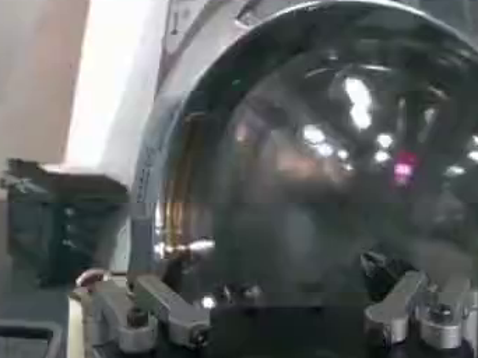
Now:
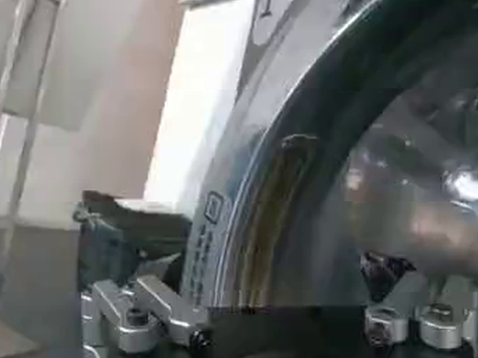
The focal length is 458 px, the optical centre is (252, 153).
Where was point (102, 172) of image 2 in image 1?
[16, 141]
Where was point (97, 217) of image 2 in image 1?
[26, 182]
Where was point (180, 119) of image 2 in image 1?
[96, 87]
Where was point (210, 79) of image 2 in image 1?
[123, 48]
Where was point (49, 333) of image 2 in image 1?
out of view
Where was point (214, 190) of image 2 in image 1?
[148, 147]
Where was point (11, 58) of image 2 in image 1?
out of view
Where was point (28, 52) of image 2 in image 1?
out of view
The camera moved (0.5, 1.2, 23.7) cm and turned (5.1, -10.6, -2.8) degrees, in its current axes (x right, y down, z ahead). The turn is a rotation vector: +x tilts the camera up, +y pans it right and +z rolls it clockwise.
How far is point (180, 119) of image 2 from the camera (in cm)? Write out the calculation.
In image 1: (96, 87)
Lens distortion: small
With the camera's turn undone = (96, 87) rotated by (-5.1, 10.6, 2.8) degrees = (189, 125)
Shift in x = 189 − 180 = 9 px, too small to triangulate
Estimated depth ≈ 211.7 cm
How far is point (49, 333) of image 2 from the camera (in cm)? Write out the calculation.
In image 1: out of view, so can't triangulate
Estimated depth ≈ 142.1 cm
